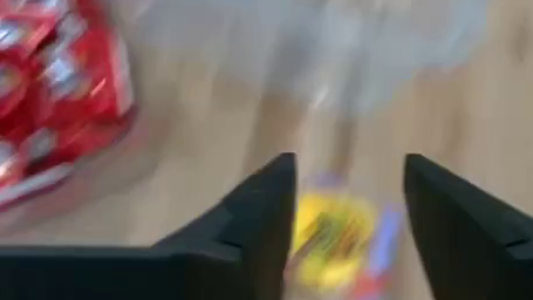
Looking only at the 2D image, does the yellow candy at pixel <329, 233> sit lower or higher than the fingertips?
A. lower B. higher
A
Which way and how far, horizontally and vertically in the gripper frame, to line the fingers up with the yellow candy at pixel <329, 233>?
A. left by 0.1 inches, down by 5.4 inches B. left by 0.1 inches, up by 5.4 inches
A
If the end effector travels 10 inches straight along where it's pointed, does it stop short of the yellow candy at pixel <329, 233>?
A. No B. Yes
A
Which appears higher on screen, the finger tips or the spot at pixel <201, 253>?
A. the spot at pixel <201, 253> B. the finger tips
B
